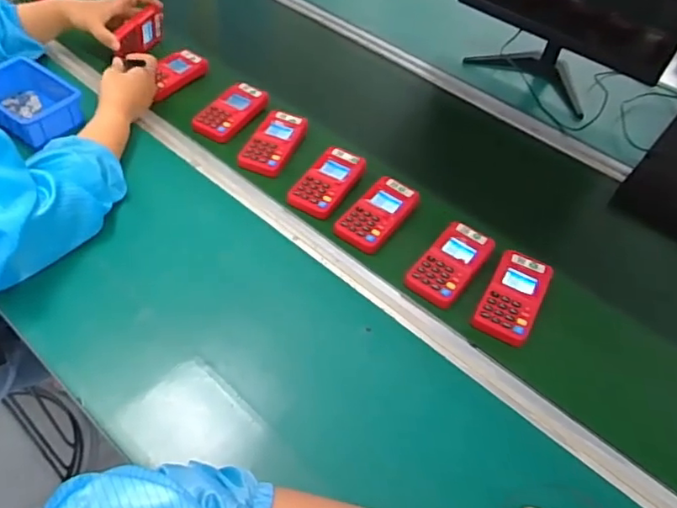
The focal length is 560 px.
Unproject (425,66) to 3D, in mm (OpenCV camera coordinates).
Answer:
(149, -325, 981)

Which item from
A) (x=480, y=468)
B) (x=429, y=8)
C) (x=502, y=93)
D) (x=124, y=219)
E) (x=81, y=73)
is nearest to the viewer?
(x=480, y=468)

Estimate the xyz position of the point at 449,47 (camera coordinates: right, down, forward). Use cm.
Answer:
(42.0, -78.4, 216.1)

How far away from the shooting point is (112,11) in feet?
2.89

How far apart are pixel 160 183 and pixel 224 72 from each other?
74.5cm

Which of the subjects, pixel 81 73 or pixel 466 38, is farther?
pixel 466 38

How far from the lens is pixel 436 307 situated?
2.188ft

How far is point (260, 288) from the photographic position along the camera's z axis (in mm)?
677

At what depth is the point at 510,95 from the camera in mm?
1038

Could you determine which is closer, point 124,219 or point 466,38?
point 124,219

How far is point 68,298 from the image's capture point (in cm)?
62.9

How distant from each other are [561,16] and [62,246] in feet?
4.52

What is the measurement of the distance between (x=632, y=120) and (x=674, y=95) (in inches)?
5.78

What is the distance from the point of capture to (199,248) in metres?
0.70

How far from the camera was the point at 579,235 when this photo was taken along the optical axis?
108.5 cm

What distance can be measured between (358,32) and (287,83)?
1.490 ft

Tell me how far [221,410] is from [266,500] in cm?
13.9

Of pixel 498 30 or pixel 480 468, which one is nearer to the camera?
pixel 480 468

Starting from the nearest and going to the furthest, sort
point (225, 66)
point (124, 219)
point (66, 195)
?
point (66, 195) < point (124, 219) < point (225, 66)

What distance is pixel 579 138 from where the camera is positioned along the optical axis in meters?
0.95

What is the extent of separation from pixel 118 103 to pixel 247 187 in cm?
21.5

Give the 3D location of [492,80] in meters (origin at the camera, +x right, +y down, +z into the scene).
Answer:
(0.279, -0.316, 1.040)

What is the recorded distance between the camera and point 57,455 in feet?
3.66
